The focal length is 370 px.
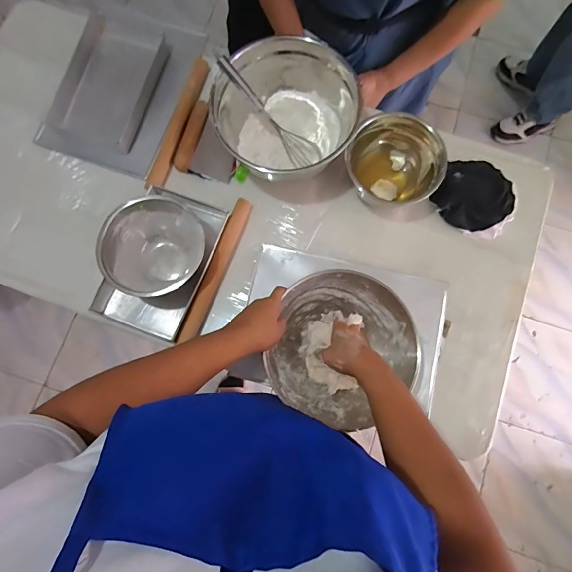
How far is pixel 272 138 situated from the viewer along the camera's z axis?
29.59 inches

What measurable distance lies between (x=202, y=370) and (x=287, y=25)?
0.69 m

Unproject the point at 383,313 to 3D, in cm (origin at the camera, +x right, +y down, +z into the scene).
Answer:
(16.6, 4.8, 62.7)

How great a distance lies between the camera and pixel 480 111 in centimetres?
158.2

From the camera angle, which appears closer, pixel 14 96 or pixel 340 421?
pixel 340 421

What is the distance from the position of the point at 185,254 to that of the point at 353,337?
359mm

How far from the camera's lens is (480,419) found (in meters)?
0.63

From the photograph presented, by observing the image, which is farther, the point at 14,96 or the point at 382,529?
the point at 14,96

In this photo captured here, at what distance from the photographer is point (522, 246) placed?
0.69 metres

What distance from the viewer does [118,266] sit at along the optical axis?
2.114 feet

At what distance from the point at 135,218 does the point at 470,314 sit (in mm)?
632

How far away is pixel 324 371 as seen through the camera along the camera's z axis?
0.61 m

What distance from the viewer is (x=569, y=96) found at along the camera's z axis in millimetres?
1348

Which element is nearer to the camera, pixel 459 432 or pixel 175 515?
pixel 175 515

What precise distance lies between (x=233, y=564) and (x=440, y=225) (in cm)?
65.6

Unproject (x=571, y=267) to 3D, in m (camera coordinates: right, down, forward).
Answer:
(1.177, -0.076, 1.513)

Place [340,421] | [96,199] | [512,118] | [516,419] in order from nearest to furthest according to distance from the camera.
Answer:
[340,421] < [96,199] < [516,419] < [512,118]

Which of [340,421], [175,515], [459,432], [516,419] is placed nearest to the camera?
[175,515]

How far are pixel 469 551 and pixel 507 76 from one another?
1870mm

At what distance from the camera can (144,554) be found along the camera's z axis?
21.3 cm

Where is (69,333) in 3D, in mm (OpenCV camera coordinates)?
(-820, 180, 1390)

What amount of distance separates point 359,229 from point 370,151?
148 mm

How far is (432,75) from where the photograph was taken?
0.85 meters
